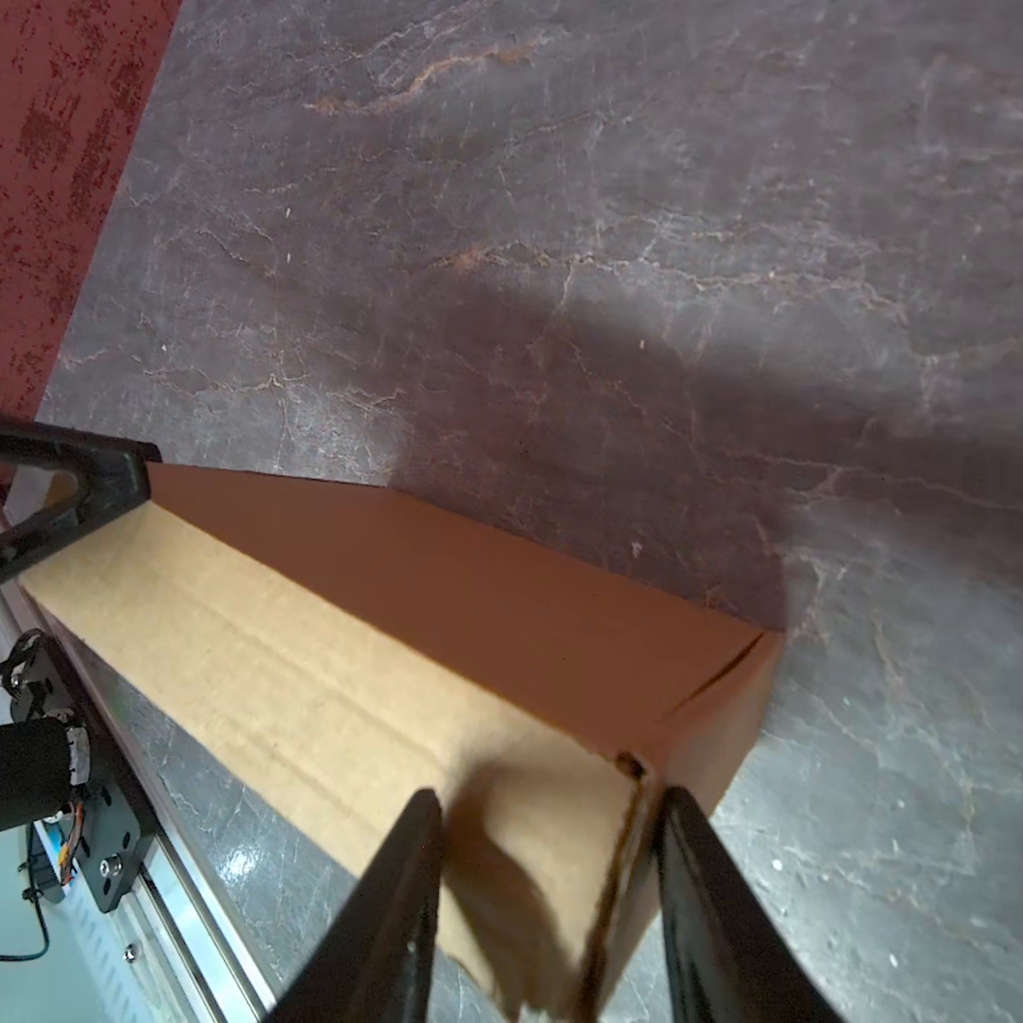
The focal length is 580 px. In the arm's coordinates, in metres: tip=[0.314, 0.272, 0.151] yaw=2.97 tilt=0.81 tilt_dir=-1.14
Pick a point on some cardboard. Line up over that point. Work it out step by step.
Cardboard: at (373, 648)
Spot straight below the gripper: (536, 824)
Offset right in the picture ≈ -0.031 m
Offset up in the picture ≈ 0.026 m
Picture right, in the arm's axes = (cos(yaw), sin(yaw)) = (cos(2.97), sin(2.97)) = (-0.985, 0.171)
Picture up, in the arm's axes = (-sin(yaw), cos(yaw)) = (-0.171, -0.985)
Move = offset right × picture right + offset up × picture up = -0.031 × (-0.985, 0.171) + 0.026 × (-0.171, -0.985) = (0.026, -0.031) m
Target = tip + move = (0.314, 0.272) + (0.026, -0.031) = (0.340, 0.241) m
Length of the move = √(0.026² + (-0.031)²) = 0.040 m
Lined up before moving (within 0.02 m)? 0.040 ≥ 0.02, so no
